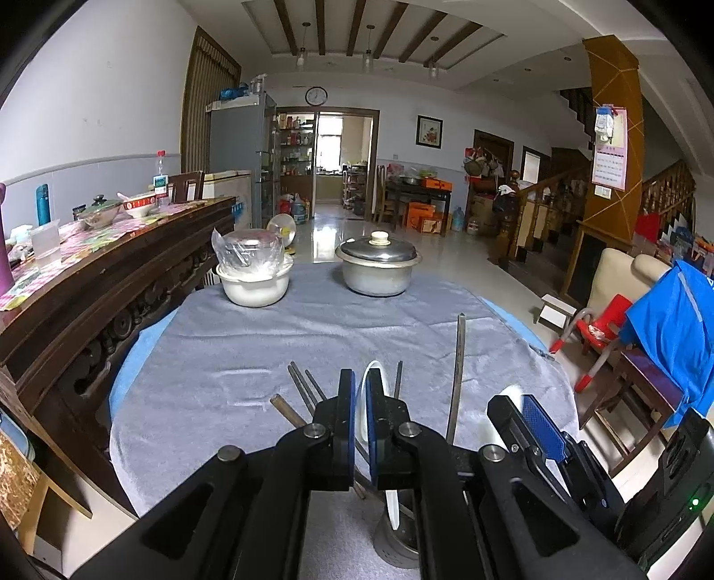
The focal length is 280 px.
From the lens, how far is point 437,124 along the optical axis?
3.98 metres

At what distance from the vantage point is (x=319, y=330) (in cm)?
53.2

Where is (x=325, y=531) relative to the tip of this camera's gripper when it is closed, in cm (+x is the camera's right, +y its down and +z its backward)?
(-3.1, 19.3, -7.6)

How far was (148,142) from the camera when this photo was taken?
1341 millimetres

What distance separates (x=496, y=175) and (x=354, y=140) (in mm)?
2852

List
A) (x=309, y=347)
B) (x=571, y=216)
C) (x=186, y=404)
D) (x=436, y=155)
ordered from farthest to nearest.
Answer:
(x=436, y=155) > (x=571, y=216) > (x=309, y=347) > (x=186, y=404)

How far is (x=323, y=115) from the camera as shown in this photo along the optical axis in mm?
3923

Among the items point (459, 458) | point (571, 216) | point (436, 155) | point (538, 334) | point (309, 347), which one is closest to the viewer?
point (459, 458)

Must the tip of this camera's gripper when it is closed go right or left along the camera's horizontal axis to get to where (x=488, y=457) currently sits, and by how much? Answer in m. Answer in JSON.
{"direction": "right", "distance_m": 0.039}

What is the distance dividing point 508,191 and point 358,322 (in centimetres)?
302.6

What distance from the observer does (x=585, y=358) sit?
1411 millimetres

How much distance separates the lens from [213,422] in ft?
1.02

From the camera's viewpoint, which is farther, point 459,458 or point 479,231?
point 479,231

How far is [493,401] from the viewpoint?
0.513ft

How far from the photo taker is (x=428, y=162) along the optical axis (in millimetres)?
4320

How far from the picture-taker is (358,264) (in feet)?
2.04

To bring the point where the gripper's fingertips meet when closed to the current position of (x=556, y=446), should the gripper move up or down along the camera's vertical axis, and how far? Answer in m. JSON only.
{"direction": "down", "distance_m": 0.059}

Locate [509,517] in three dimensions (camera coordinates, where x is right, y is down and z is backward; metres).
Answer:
(0.036, 0.049, -0.042)

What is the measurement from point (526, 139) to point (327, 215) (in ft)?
14.62

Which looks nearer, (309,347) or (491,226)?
(309,347)

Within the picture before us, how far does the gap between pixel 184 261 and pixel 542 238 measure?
3.75m

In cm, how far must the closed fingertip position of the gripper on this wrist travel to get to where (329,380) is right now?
29.8

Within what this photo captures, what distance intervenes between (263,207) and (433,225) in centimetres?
270.0

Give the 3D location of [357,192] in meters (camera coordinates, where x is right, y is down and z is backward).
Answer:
(0.022, -2.101, -4.768)

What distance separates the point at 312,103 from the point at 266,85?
0.91 m

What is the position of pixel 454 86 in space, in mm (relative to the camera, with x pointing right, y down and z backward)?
(1724, -3844, -3418)

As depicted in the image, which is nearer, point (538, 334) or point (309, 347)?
point (309, 347)
